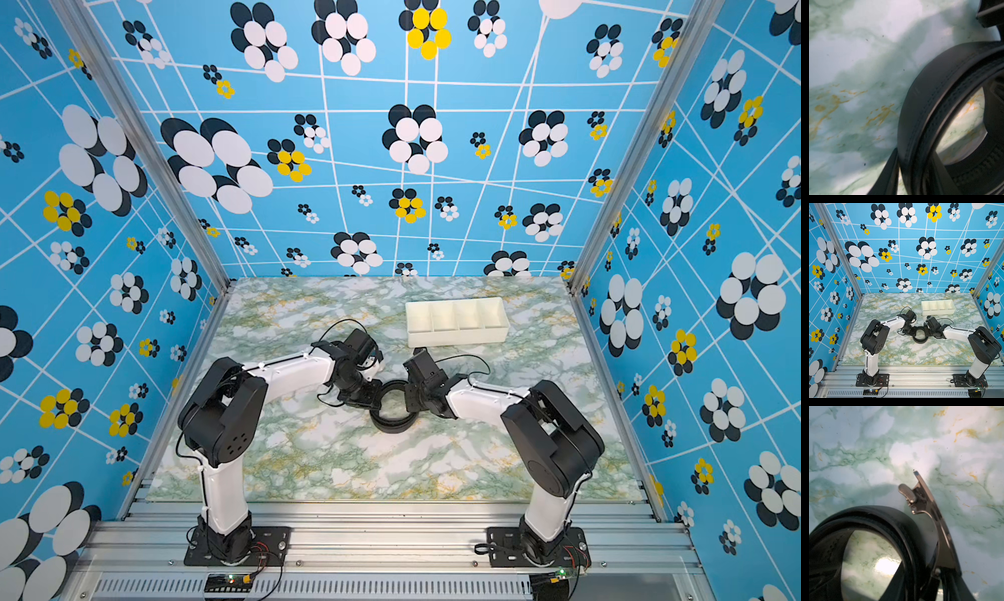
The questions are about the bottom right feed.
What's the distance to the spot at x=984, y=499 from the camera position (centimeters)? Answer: ~9.4 cm
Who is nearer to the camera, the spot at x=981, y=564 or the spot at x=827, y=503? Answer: the spot at x=981, y=564
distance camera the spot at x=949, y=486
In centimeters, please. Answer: ~10.6 cm
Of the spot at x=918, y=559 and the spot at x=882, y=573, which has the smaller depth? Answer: the spot at x=918, y=559
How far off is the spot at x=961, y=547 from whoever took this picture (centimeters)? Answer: ~9.9 cm
